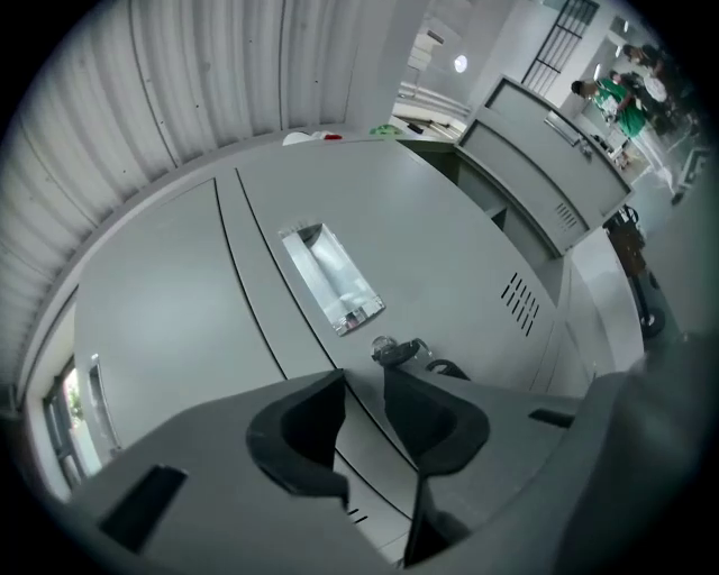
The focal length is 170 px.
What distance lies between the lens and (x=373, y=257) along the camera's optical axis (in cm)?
14.2

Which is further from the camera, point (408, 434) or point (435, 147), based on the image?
point (435, 147)

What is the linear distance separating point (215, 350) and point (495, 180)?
0.613m

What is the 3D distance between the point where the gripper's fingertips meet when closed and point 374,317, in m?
0.032

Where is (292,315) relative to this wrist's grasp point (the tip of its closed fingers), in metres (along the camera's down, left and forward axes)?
(-0.032, 0.055, 0.001)

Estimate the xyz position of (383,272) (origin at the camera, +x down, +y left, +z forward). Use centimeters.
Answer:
(-1.0, -1.8, 13.8)

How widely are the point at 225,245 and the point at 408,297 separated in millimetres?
162

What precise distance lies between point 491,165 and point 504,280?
400 mm

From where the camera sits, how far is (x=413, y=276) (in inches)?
5.57

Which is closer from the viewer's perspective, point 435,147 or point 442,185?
point 442,185

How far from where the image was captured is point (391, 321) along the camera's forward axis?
4.79 inches

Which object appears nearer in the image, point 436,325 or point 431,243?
point 436,325

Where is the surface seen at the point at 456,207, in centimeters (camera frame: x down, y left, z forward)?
(-10.6, -13.1, 20.3)

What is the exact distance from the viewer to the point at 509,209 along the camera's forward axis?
1.196 feet

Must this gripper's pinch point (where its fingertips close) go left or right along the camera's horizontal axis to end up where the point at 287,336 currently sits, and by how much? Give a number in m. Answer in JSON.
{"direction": "left", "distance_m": 0.057}

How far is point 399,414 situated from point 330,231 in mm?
145

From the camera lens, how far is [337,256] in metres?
0.136

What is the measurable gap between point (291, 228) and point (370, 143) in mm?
234

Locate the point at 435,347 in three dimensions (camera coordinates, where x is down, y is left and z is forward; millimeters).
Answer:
(48, -56, 119)

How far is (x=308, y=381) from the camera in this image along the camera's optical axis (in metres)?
0.082

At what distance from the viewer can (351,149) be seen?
0.221 meters

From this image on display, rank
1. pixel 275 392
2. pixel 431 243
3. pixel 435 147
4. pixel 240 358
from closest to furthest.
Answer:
pixel 275 392, pixel 240 358, pixel 431 243, pixel 435 147

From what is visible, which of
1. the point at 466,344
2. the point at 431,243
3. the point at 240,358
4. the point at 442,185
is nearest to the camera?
the point at 240,358

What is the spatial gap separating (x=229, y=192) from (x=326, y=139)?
18.1cm

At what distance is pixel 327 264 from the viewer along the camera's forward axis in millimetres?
132

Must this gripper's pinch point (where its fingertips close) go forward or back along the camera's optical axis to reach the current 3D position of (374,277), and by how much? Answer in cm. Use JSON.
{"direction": "forward", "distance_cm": 2.4}

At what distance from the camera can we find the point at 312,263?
0.424 ft
